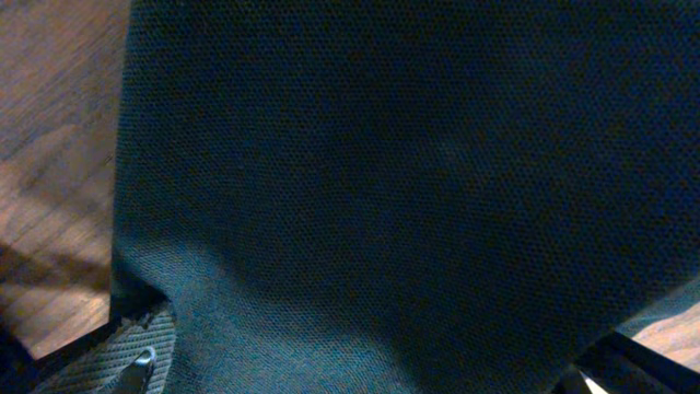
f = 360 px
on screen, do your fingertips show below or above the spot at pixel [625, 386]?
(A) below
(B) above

B

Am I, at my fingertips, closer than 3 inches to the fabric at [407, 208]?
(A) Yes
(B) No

A

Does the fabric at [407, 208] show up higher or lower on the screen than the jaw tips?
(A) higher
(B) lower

A

